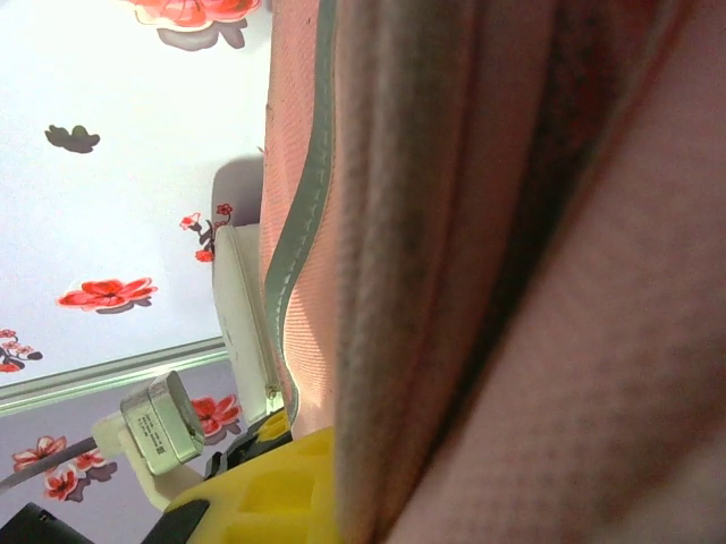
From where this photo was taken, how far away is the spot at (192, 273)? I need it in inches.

about 25 in

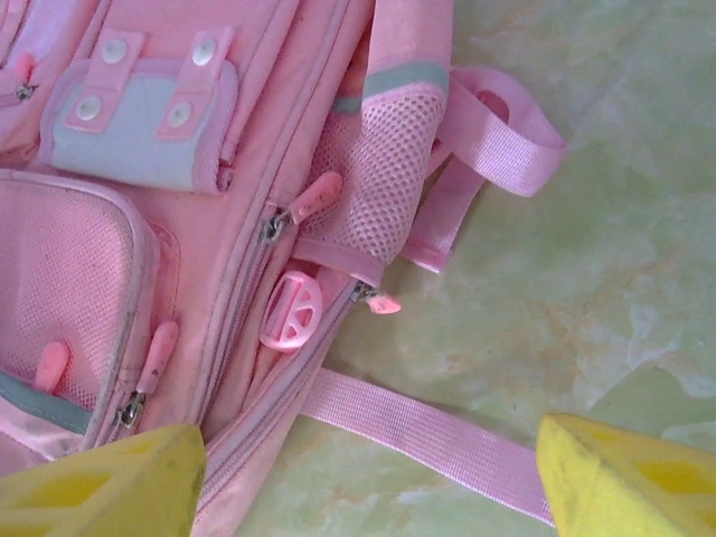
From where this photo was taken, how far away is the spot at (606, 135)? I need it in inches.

about 8 in

